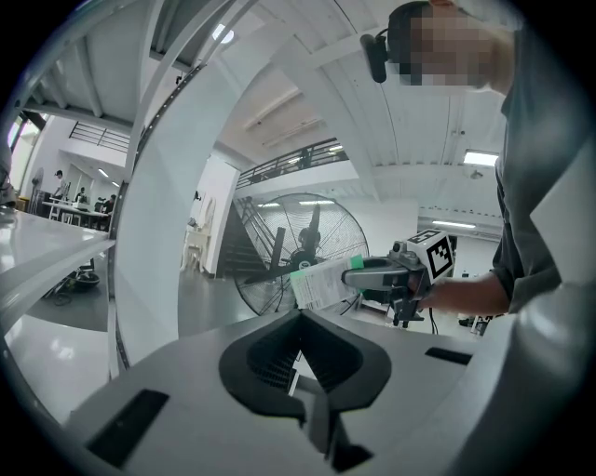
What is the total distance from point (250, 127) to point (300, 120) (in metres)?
2.16

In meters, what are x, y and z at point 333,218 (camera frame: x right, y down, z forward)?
(0.225, -0.123, 0.893)

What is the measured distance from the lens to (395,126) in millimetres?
1430

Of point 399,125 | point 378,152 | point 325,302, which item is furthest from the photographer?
point 378,152

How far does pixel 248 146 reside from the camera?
15.682 ft

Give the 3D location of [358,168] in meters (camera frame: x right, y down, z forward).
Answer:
(1.081, -1.257, 2.329)

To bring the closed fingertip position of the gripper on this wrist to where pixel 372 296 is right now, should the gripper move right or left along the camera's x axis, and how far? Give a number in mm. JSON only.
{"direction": "right", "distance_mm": 128}

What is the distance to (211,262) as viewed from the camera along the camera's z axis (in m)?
2.80

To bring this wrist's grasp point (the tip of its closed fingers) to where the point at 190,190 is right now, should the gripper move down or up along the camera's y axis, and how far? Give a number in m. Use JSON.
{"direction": "up", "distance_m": 0.226}

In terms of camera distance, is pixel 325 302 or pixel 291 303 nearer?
pixel 325 302

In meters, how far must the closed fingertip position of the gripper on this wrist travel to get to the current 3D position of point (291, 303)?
0.89

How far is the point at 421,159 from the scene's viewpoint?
175.0 cm

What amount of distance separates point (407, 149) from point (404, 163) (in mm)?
369

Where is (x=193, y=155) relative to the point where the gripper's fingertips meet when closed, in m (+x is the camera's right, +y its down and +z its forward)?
(-0.397, -0.353, 0.293)

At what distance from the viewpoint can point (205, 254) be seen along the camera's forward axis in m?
2.95

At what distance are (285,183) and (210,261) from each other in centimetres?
281.1

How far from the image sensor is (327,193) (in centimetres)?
385.1

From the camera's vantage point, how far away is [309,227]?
2.828 feet

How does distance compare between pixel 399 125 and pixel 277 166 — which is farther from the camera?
pixel 277 166

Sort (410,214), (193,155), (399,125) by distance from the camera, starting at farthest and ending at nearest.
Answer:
(410,214) > (399,125) > (193,155)

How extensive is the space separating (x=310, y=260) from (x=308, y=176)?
10.271ft

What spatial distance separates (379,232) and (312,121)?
3963mm

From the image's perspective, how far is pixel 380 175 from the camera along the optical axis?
7.790 ft

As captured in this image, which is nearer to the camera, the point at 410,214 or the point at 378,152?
the point at 378,152

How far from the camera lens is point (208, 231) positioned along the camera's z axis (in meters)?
2.99

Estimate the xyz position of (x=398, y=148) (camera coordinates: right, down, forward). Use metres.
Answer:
(1.596, -1.436, 1.772)

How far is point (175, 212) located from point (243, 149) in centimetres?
571.3
